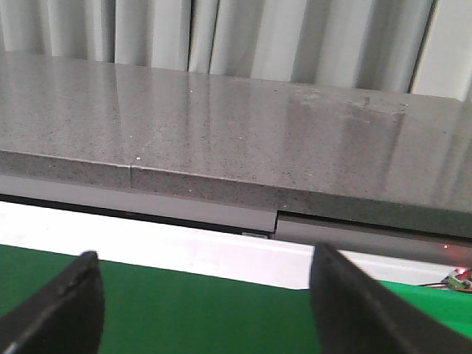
Query: Alignment to the green conveyor belt at pixel (174, 321), two components please: lateral and vertical. I need it in meters.
Result: left 0.031 metres; down 0.200 metres
Query: Give me the range from the camera to the green conveyor belt at pixel (174, 321). I need it in meters.
Result: 0.384 metres
